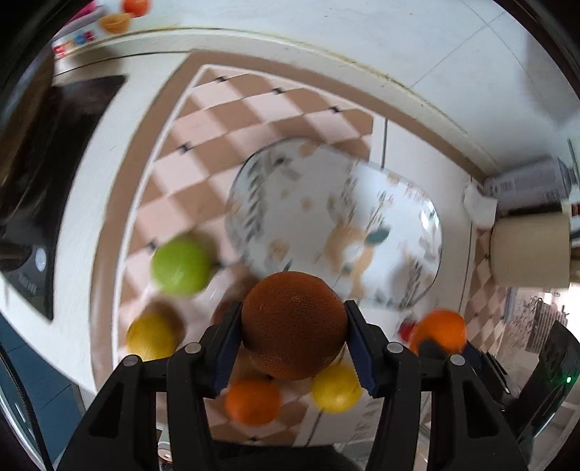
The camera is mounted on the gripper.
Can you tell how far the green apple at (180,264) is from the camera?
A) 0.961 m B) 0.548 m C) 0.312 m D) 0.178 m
D
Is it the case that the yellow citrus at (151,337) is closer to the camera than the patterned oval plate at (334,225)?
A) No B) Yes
B
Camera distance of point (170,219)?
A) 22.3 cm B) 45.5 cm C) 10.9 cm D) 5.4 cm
A
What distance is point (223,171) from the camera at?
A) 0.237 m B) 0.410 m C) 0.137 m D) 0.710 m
A
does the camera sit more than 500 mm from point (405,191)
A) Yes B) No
B
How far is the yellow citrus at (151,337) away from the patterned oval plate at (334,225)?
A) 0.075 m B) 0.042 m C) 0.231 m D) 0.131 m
C
